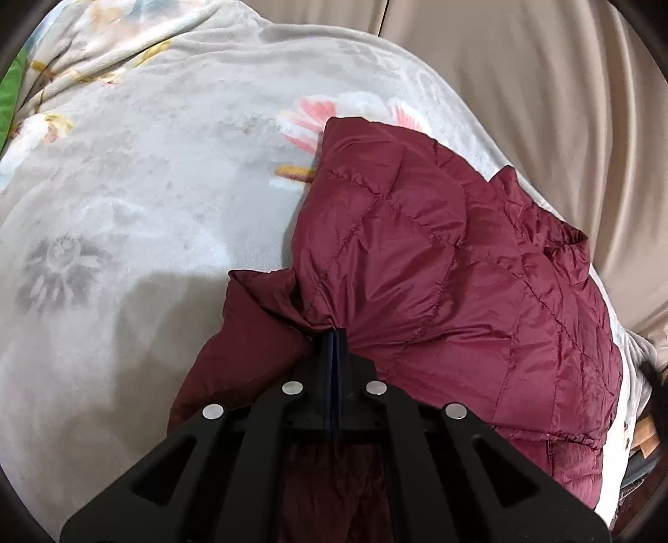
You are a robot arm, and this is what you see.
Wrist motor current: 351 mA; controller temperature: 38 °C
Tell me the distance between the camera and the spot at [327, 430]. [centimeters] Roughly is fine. 6
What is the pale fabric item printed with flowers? A blanket or bed cover
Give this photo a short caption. Gripper holding a quilted maroon garment
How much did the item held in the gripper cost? Can't tell from the photo.
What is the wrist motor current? 351 mA
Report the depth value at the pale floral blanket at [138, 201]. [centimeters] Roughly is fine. 11
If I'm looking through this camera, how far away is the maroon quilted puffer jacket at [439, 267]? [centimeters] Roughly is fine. 15
